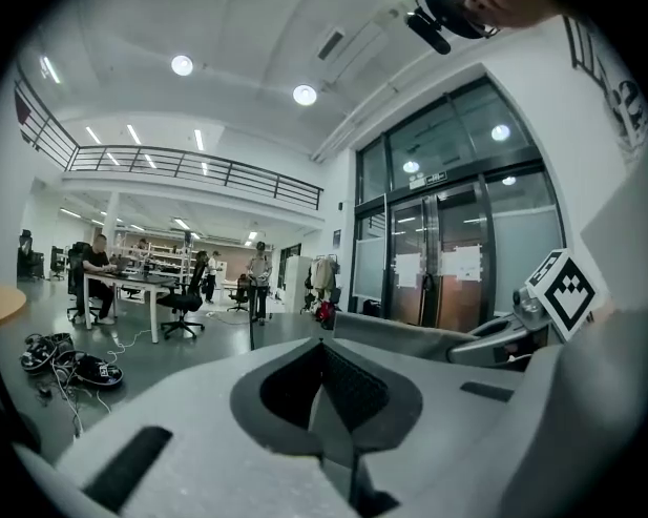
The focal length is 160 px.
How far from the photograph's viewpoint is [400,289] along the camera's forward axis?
8.618 ft

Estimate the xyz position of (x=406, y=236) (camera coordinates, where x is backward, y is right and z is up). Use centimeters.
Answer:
(-262.8, 147.5, 39.4)

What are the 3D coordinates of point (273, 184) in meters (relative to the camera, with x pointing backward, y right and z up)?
(-4.122, -1.418, 2.126)

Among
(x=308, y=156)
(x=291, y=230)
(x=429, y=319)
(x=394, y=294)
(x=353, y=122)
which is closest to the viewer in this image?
(x=429, y=319)

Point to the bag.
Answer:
[403,333]

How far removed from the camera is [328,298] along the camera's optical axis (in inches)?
147.55

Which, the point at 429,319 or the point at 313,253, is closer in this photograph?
the point at 429,319

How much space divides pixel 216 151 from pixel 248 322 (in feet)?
14.619

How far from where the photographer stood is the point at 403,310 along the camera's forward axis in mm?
2505

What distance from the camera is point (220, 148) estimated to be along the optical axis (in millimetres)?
3345

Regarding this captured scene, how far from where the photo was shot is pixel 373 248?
10.911 ft

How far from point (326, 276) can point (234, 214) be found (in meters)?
2.922

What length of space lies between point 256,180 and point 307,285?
3208 millimetres

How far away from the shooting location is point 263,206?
12.176 feet

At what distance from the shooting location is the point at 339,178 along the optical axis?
411.5cm

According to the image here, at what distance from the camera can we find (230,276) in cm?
741.4

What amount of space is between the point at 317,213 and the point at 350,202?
3.493 ft

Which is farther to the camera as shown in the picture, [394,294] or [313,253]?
[313,253]
